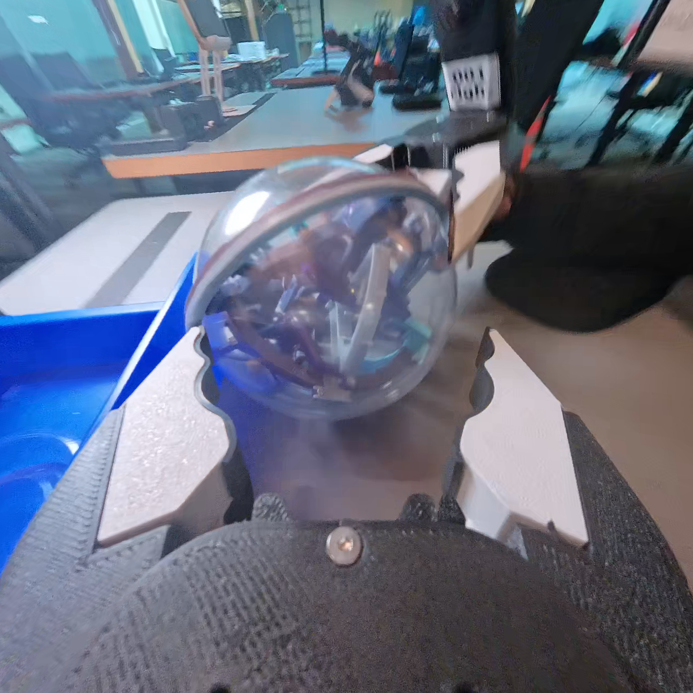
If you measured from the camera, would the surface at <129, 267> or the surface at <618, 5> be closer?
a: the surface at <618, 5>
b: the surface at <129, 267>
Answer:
b
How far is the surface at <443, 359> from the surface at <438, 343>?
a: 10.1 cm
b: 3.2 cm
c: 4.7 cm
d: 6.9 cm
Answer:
a
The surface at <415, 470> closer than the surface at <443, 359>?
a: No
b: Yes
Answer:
b
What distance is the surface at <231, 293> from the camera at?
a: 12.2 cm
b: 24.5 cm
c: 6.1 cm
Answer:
a
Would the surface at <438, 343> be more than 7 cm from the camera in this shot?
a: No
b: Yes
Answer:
b
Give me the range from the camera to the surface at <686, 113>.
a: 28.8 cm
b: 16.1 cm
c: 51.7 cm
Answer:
c
